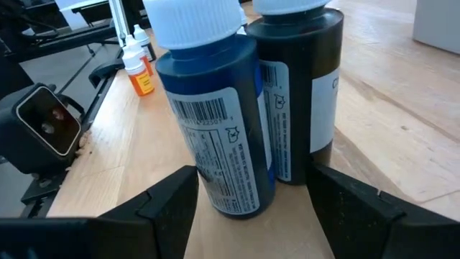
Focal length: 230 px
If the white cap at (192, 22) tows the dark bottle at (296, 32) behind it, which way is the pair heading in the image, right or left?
Left
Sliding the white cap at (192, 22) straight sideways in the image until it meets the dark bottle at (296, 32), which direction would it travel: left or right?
Right
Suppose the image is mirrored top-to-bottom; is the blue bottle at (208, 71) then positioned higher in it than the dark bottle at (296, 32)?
Yes
